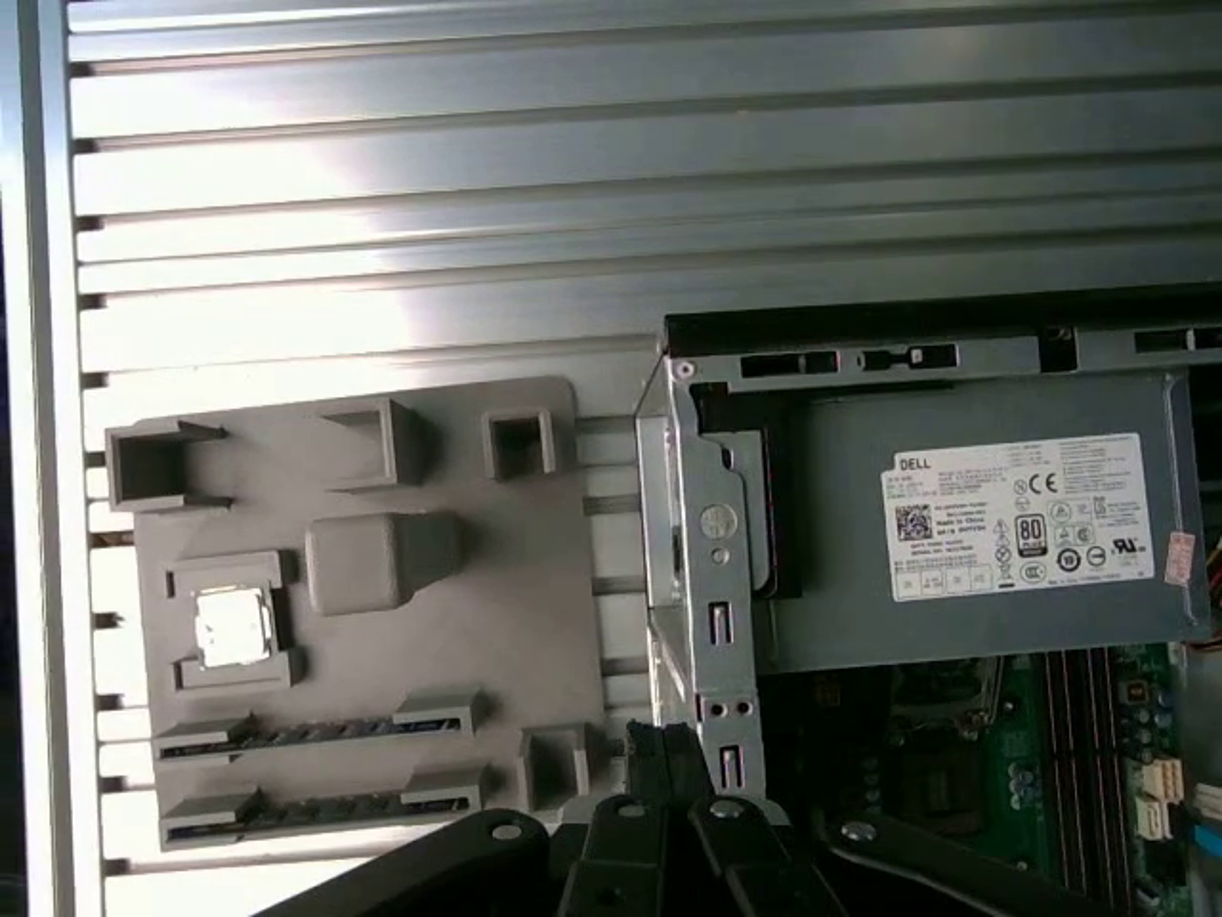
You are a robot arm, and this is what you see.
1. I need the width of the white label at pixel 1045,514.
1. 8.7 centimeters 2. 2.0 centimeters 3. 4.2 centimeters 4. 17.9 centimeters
3
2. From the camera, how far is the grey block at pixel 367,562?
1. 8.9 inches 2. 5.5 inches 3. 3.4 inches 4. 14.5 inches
1
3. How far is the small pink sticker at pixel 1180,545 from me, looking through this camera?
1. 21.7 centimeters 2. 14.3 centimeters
1
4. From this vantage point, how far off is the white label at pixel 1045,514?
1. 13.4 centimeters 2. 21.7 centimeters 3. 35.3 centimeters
2
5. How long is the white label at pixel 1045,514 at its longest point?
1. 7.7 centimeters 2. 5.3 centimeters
1
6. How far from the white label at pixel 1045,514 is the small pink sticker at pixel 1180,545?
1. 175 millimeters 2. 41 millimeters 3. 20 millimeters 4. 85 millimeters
2
